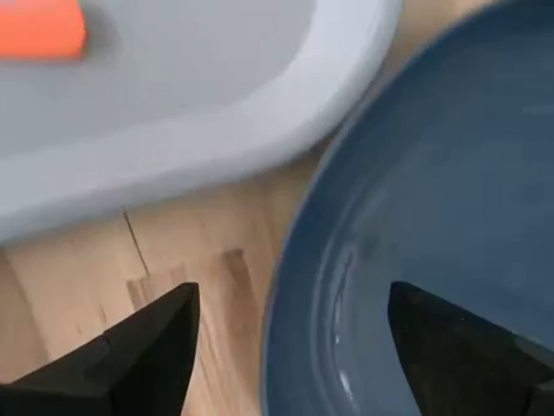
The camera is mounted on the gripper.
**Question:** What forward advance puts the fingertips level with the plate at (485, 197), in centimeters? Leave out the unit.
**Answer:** 7.6

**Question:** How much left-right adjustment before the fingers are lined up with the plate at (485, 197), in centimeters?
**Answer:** right: 8.7

